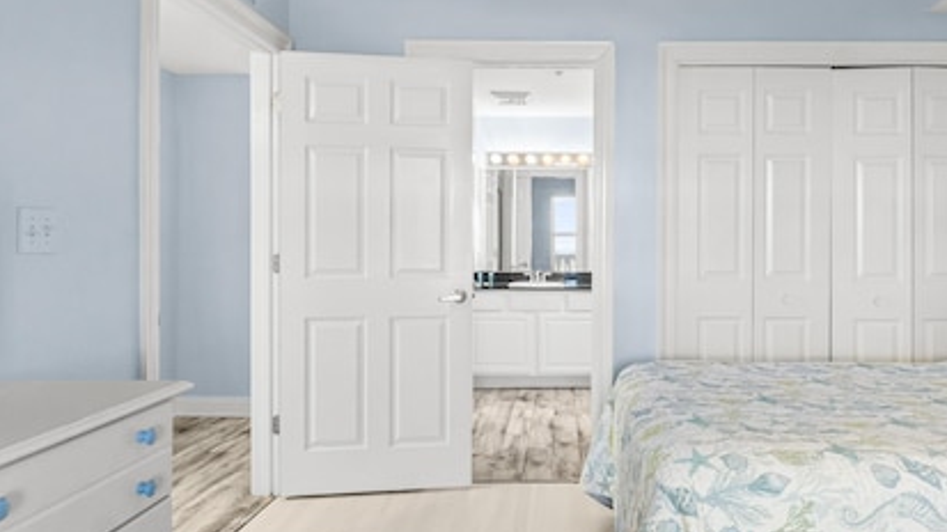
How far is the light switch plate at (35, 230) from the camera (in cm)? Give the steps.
Endpoints: (37, 207), (37, 254)
True size ≈ 11.9 cm
Apparent size = 254 - 207 = 47 px
Focal length ≈ 710 px
Depth = focal length × true size / apparent size = 710 × 11.9 / 47 = 179.8 cm
